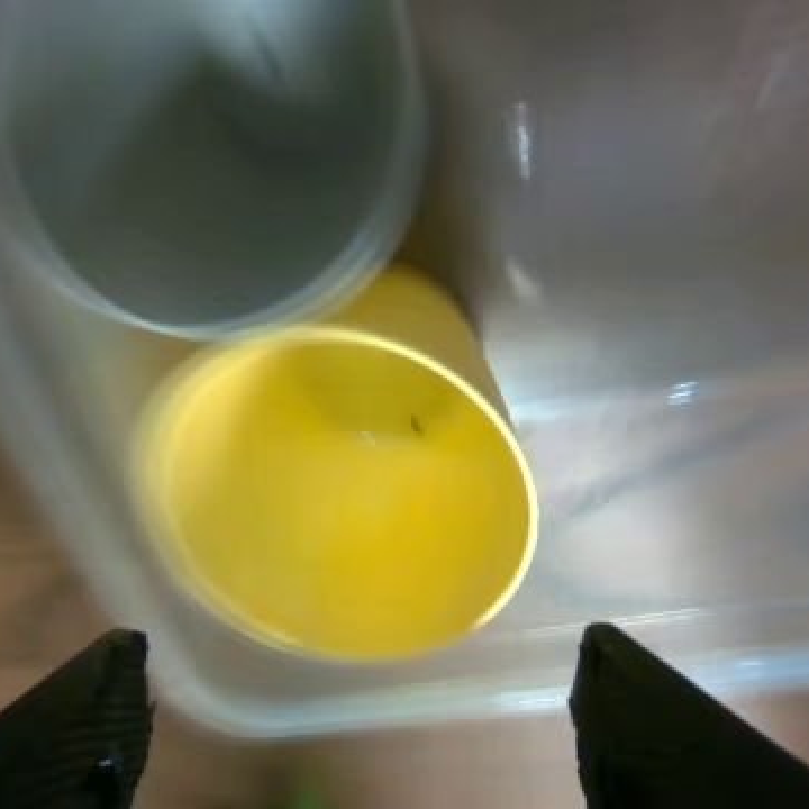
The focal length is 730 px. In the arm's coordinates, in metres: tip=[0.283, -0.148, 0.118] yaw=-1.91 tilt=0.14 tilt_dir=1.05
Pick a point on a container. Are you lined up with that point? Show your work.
Container: pixel (740, 246)
Spot straight below the gripper: (408, 335)
Error right in the picture ≈ 0.085 m
Error up in the picture ≈ 0.030 m
Picture right, in the arm's axes = (cos(yaw), sin(yaw)) = (cos(-1.91), sin(-1.91)) = (-0.333, -0.943)
Picture up, in the arm's axes = (-sin(yaw), cos(yaw)) = (0.943, -0.333)
Move = error right · picture right + error up · picture up = 0.085 · (-0.333, -0.943) + 0.030 · (0.943, -0.333) = (0.000, -0.090) m
New position = tip + move = (0.283, -0.148) + (0.000, -0.090) = (0.283, -0.238) m
Distance to move = √(0.000² + (-0.090)²) = 0.090 m
Lined up (within 0.02 m)? 0.090 ≥ 0.02, so no
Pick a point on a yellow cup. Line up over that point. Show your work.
Yellow cup: pixel (335, 486)
Spot straight below the gripper: (408, 335)
Error right in the picture ≈ -0.017 m
Error up in the picture ≈ -0.036 m
Picture right, in the arm's axes = (cos(yaw), sin(yaw)) = (cos(-1.91), sin(-1.91)) = (-0.333, -0.943)
Picture up, in the arm's axes = (-sin(yaw), cos(yaw)) = (0.943, -0.333)
Move = error right · picture right + error up · picture up = -0.017 · (-0.333, -0.943) + (-0.036) · (0.943, -0.333) = (-0.028, 0.028) m
New position = tip + move = (0.283, -0.148) + (-0.028, 0.028) = (0.255, -0.120) m
Distance to move = √((-0.028)² + 0.028²) = 0.040 m
Lined up before moving (within 0.02 m)? 0.040 ≥ 0.02, so no
